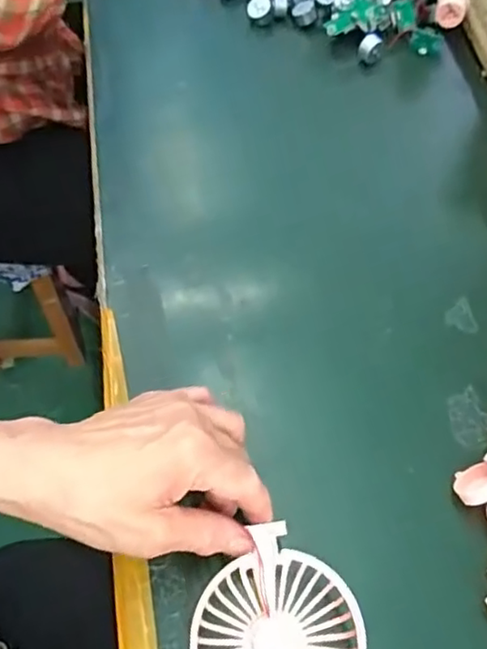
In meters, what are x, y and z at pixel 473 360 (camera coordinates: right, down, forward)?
(0.165, 0.027, 0.436)

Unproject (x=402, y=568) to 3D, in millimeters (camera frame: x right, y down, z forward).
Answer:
(97, 148, 363)

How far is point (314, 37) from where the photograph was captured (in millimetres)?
622

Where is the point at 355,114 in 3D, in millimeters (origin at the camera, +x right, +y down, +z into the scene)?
(105, -195, 582)

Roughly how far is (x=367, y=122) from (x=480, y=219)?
143mm

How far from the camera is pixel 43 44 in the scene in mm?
794

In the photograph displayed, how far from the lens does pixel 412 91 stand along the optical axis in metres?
0.61

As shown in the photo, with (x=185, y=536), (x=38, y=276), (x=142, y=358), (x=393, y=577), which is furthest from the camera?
(x=38, y=276)

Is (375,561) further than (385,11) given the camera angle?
No

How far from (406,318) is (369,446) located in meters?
0.11

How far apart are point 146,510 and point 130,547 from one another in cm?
2.2

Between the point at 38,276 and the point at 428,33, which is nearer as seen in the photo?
the point at 428,33

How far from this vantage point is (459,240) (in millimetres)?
507

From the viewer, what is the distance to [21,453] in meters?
0.30

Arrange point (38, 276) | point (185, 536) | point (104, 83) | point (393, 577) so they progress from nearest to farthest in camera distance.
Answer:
point (185, 536), point (393, 577), point (104, 83), point (38, 276)

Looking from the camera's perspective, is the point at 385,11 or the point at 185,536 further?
the point at 385,11

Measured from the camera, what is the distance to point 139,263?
478 millimetres

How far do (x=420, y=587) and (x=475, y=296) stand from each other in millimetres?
222

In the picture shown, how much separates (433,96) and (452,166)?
0.09 metres

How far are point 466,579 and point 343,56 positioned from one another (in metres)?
0.49

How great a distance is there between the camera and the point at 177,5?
65.4cm

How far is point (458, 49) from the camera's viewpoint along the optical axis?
620 mm

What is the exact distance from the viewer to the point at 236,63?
61.2 centimetres
